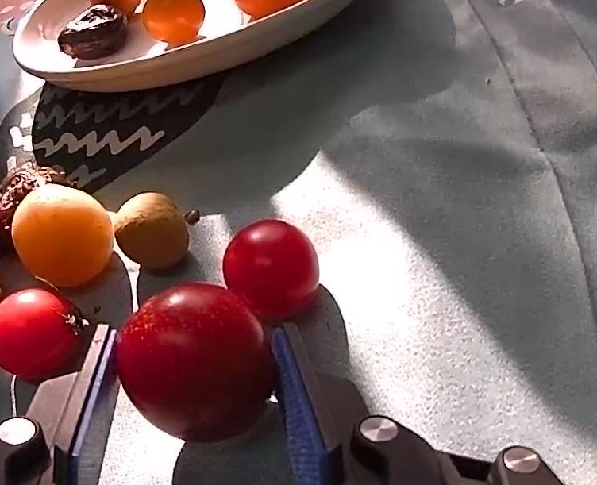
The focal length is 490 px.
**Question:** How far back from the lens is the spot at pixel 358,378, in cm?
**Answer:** It's about 13cm away.

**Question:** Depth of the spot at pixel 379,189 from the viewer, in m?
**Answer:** Its depth is about 0.17m.

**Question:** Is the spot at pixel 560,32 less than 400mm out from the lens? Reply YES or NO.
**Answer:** YES.

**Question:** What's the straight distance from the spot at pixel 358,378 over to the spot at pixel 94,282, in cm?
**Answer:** roughly 10cm

